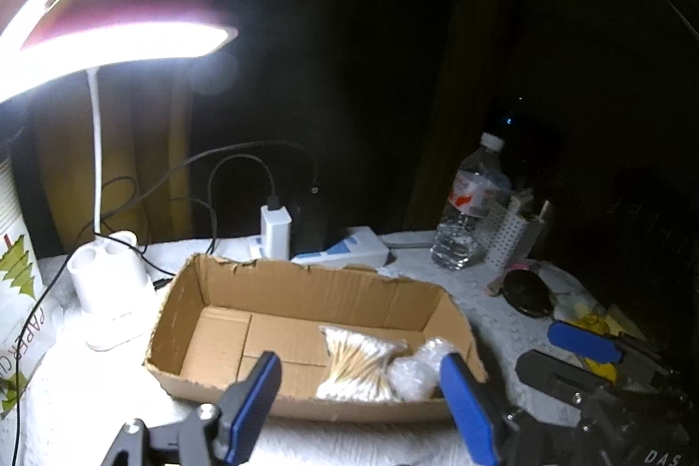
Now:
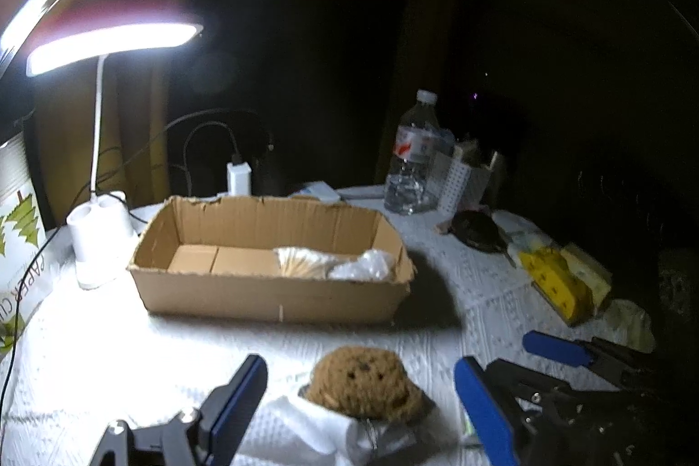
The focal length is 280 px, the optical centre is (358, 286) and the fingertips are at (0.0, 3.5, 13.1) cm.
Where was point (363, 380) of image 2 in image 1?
out of view
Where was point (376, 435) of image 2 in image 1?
out of view
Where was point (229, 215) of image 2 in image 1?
[266, 281]
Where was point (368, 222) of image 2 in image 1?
[429, 298]
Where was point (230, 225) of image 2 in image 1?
[267, 291]
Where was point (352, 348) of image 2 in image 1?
out of view
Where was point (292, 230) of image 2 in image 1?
[341, 302]
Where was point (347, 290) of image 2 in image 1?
[417, 407]
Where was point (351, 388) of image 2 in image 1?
out of view
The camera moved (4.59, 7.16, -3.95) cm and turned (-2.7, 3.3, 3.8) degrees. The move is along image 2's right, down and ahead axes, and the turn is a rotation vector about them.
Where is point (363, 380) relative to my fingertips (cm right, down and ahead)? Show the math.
In image 1: out of view, so can't triangulate
Depth: about 16.7 cm
Right of the camera: about 0.3 cm
Down from the camera: about 5.8 cm
From the fingertips = (right, down, depth) - fingertips = (0.3, 5.8, 16.7) - (0.0, 3.5, 13.1) = (0.3, 2.3, 3.6) cm
Is that point where the fingertips would close? no
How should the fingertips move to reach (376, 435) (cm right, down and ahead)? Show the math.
In image 1: out of view, so can't triangulate
Depth: about 16.6 cm
Right of the camera: about 1.1 cm
Down from the camera: about 9.9 cm
From the fingertips = (right, down, depth) - fingertips = (1.1, 9.9, 16.6) - (0.0, 3.5, 13.1) = (1.1, 6.4, 3.5) cm
Is that point where the fingertips would close? no
